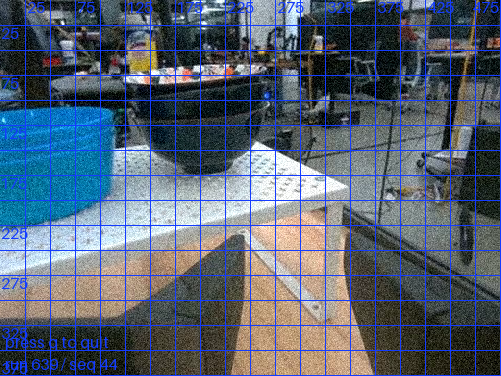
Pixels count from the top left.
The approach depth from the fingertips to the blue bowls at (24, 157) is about 10.3cm.
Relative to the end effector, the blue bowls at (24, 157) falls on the left.
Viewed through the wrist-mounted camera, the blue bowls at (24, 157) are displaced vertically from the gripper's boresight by 0.2cm up.
